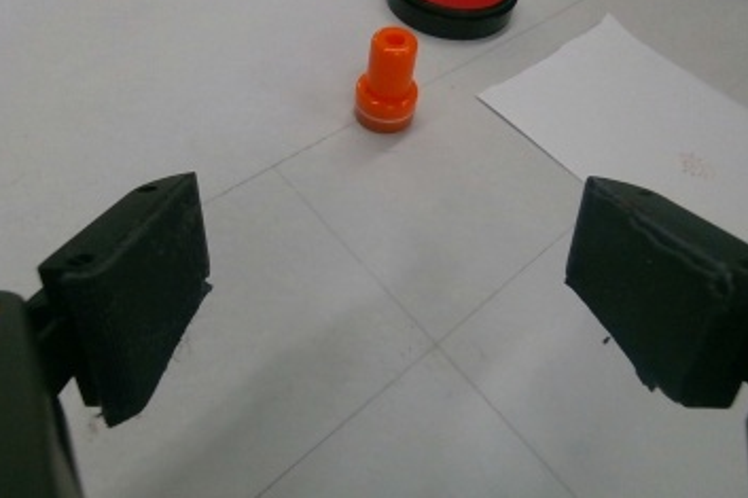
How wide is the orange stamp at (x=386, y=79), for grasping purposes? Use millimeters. 23 mm
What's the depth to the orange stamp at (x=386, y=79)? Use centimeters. 17.8 cm
